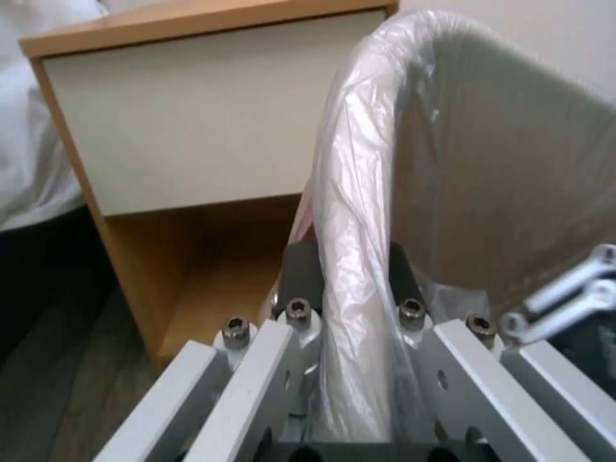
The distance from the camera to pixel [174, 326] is 56.4 cm.
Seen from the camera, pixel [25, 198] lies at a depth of 37.5 cm.
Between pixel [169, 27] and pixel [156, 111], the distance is 7.6 cm.
